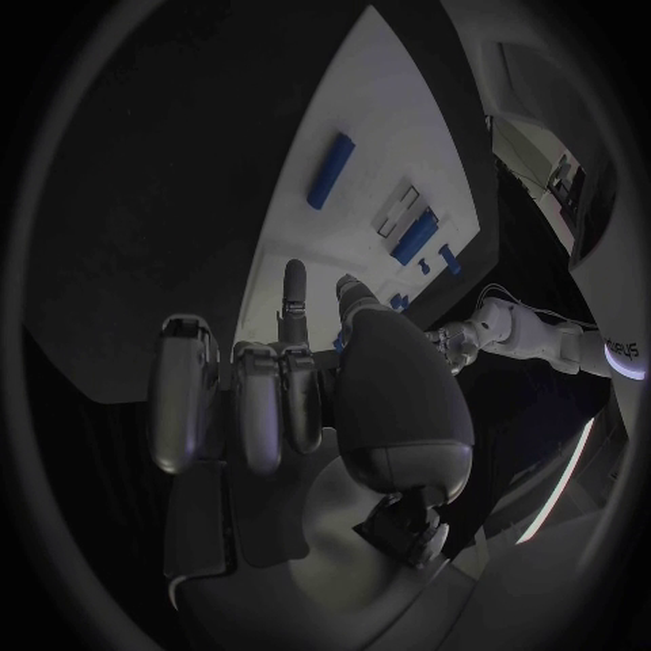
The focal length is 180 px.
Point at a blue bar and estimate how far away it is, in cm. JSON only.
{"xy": [339, 152], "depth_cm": 10.9}
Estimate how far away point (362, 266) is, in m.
0.246
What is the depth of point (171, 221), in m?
0.110
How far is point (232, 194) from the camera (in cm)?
11.9
